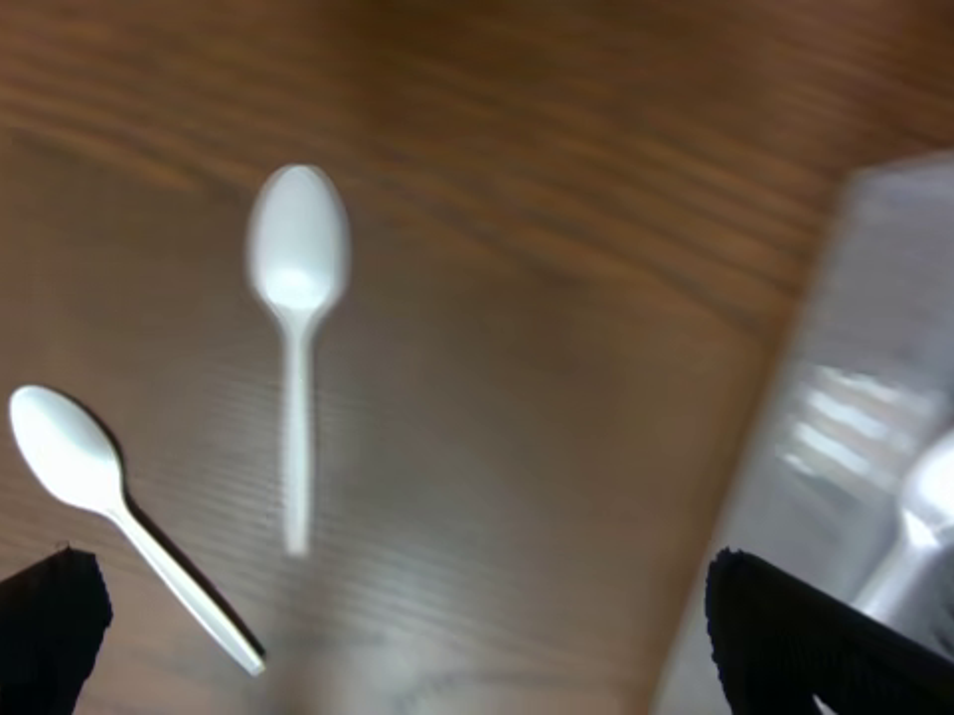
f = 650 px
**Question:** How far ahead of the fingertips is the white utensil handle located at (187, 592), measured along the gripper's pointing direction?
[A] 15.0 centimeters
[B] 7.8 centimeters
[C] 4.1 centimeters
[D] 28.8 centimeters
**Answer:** A

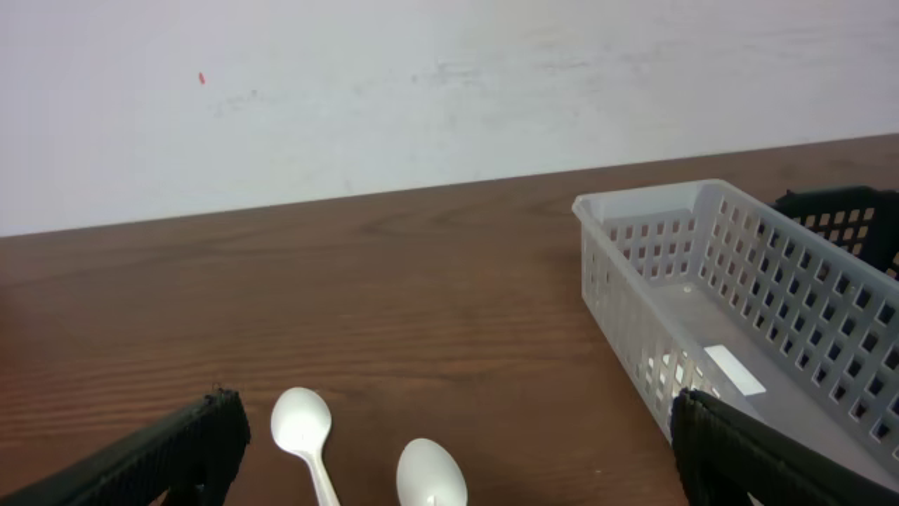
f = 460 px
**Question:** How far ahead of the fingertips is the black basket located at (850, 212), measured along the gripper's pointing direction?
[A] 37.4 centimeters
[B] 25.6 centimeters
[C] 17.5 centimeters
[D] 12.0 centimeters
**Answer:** B

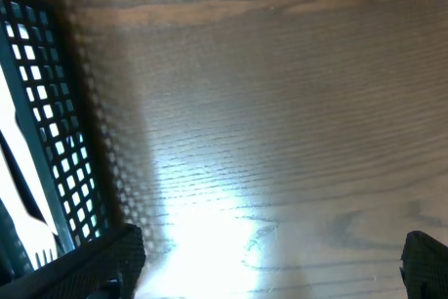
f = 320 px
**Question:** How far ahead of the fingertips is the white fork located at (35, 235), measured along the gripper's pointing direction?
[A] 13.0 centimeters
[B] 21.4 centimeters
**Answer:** A

